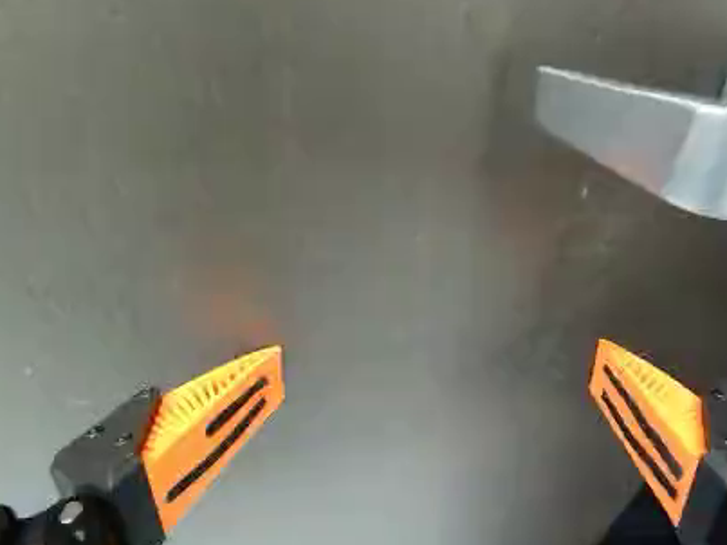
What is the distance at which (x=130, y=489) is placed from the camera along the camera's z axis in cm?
11.9

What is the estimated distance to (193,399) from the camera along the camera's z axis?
14.9 cm

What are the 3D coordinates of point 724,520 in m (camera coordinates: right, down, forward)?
(0.090, 0.062, 0.097)

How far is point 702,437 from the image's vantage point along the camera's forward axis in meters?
0.112

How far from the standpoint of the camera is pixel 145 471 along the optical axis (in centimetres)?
12.2

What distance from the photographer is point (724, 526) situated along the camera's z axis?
97 mm

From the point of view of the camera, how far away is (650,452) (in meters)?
0.130

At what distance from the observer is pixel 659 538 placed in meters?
0.868

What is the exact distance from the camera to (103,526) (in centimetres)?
10.9

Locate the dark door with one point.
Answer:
[354,129]
